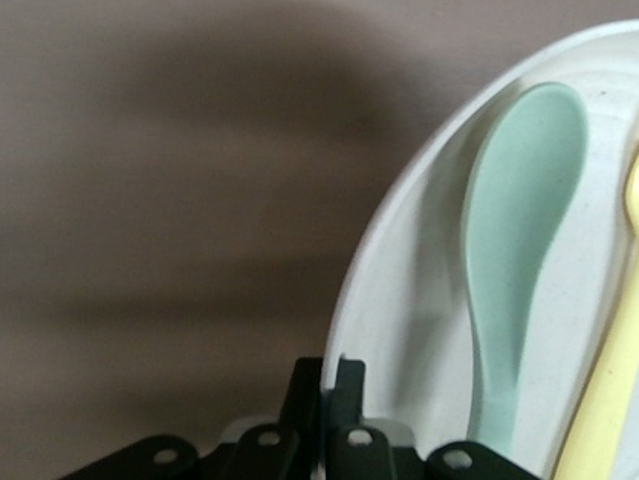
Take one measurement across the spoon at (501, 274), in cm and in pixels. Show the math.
Physical size: about 9.8 cm
Opposite edges: (472, 391), (549, 83)
Size in the image = sqrt((549 - 472)^2 + (391 - 83)^2) = 317 px
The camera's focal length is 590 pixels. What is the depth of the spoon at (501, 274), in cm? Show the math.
Depth = focal length * physical size / size in the image = 590 * 9.8 / 317 = 18.2 cm
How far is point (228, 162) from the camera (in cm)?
24.2
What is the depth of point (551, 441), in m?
0.22
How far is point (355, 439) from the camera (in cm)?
11.8
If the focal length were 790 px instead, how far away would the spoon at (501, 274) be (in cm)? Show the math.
Depth = focal length * physical size / size in the image = 790 * 9.8 / 317 = 24.4 cm
